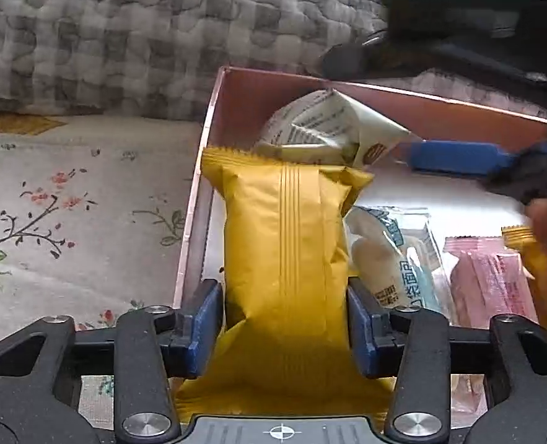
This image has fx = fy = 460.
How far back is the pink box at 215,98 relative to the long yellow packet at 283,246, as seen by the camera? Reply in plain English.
Estimated 8.1 cm.
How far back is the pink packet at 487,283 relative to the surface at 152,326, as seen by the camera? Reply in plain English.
Estimated 11.0 cm.
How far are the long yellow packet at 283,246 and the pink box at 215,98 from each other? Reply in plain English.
Just about 11.4 cm.
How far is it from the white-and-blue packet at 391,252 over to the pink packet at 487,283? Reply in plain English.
Around 5.1 cm, point to point.
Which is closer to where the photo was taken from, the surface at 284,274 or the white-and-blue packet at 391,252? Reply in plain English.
Should be the surface at 284,274.
